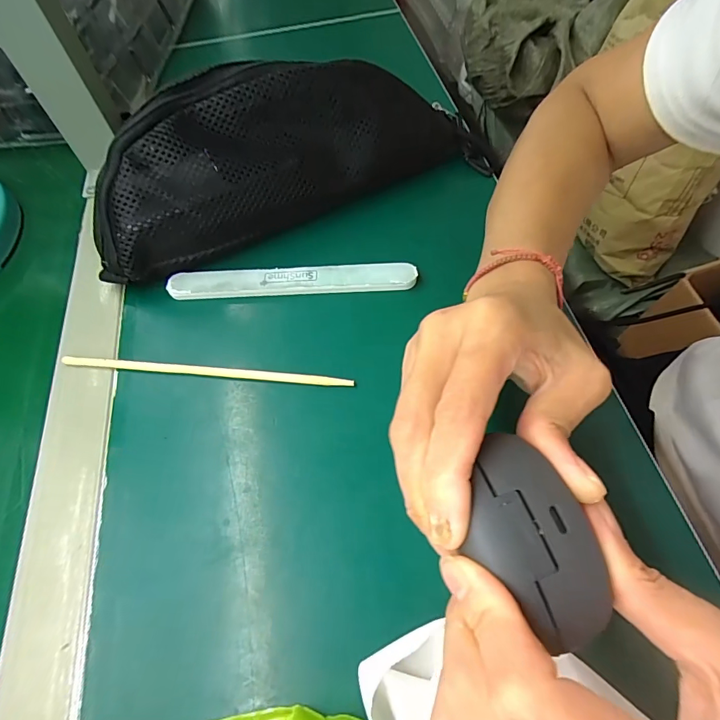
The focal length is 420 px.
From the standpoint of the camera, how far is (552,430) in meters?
0.16

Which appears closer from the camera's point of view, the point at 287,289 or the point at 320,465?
the point at 320,465

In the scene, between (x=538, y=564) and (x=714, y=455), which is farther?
(x=714, y=455)

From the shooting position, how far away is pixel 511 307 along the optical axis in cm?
15.9

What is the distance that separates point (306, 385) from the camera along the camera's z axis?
25.9cm

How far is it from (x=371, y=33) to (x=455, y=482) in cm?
60.6

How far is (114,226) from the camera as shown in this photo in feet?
0.88

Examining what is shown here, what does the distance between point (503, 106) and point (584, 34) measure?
0.20m

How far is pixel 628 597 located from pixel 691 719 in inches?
1.16

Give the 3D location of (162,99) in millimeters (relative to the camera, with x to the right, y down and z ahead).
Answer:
(-127, -167, 269)

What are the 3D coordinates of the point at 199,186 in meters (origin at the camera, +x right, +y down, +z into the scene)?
(-0.106, -0.114, 0.275)

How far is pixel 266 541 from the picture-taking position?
21.6 cm

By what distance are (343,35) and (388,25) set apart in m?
0.06

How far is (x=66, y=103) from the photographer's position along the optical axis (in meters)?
0.33

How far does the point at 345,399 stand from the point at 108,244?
0.612 feet

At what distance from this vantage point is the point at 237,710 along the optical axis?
0.18 m

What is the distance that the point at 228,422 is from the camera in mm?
252

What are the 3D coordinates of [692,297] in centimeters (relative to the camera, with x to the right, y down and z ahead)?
(52.3, -9.9, 65.8)

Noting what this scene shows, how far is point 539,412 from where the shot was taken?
0.534 ft

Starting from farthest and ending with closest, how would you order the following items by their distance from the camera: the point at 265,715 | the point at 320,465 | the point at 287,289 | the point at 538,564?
the point at 287,289 → the point at 320,465 → the point at 265,715 → the point at 538,564

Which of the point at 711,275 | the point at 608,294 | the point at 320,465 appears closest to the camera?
the point at 320,465

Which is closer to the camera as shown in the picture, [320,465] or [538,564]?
[538,564]

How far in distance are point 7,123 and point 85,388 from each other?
322mm
